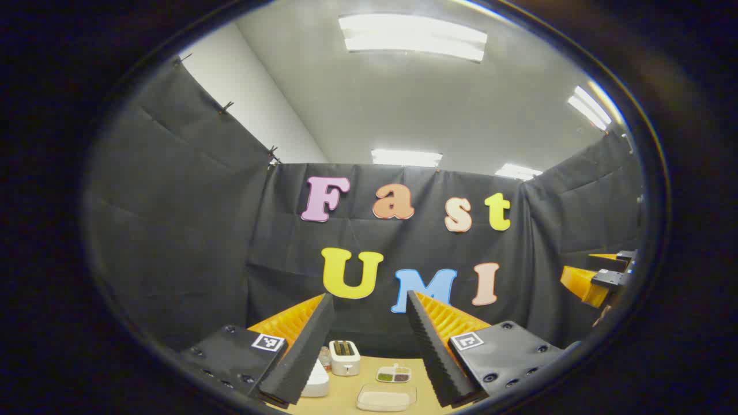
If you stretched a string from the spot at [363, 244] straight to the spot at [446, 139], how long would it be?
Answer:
approximately 2.52 m
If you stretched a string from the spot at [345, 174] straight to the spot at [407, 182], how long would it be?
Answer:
approximately 0.46 m
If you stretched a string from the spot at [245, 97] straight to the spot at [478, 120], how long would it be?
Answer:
approximately 3.06 m
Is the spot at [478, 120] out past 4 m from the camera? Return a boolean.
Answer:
false
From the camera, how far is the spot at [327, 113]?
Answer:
approximately 2.51 m
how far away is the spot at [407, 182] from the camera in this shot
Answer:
approximately 1.24 m
